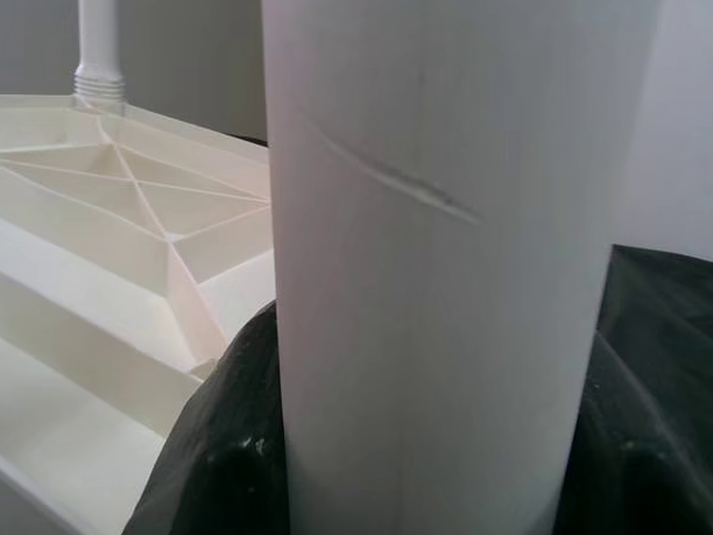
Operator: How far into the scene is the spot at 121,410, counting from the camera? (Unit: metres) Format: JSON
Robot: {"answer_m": 0.196}
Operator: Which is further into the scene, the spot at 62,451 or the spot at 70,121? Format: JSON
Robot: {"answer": "spot at 70,121"}
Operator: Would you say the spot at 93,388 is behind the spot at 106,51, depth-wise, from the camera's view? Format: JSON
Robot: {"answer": false}
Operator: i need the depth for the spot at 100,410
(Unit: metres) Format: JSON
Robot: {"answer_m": 0.194}
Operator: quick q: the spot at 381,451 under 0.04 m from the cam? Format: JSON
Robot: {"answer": false}
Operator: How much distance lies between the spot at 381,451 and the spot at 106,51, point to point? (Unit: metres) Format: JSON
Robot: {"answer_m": 0.618}
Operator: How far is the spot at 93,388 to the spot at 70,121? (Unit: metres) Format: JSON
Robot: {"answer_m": 0.432}
